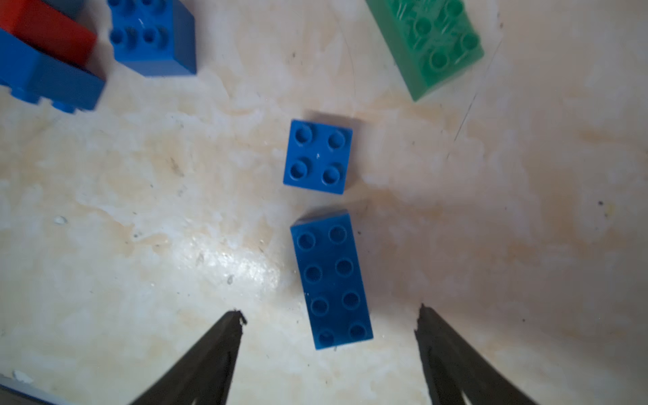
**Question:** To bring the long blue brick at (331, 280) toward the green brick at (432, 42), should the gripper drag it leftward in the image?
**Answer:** no

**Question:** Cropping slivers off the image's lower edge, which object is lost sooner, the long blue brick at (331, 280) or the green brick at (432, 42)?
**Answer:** the long blue brick

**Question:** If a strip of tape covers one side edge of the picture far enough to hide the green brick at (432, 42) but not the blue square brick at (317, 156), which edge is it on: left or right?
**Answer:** right

